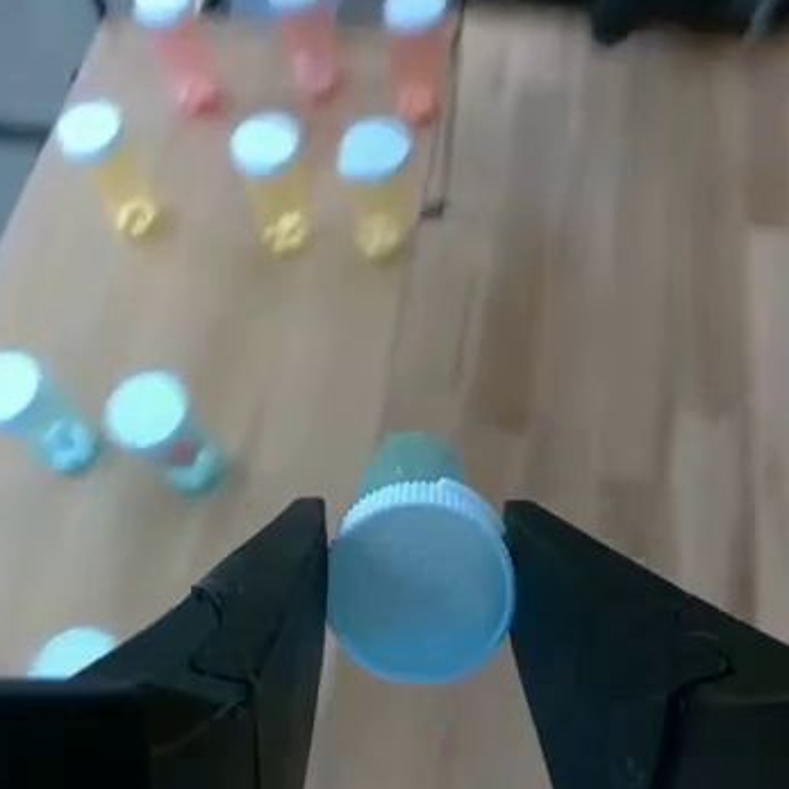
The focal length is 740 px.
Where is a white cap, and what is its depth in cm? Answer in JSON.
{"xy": [424, 576], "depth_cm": 9.6}
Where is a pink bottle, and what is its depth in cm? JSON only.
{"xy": [201, 85], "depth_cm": 36.4}
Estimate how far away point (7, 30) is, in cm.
187.5
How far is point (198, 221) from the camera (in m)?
0.345
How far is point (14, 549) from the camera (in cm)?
28.6
